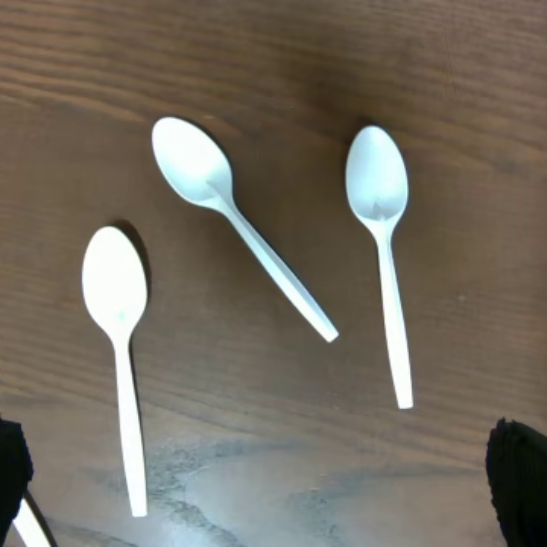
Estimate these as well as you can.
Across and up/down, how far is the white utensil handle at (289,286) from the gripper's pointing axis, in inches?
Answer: Move the gripper 0.9 inches right and 2.6 inches down.
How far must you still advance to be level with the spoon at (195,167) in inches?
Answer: 9.1 inches in the pointing direction.
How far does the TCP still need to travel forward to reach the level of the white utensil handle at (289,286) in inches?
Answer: Roughly 7.7 inches ahead of the tips.
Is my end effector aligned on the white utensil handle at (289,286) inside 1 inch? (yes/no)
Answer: no
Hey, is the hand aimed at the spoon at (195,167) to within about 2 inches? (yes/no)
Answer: yes
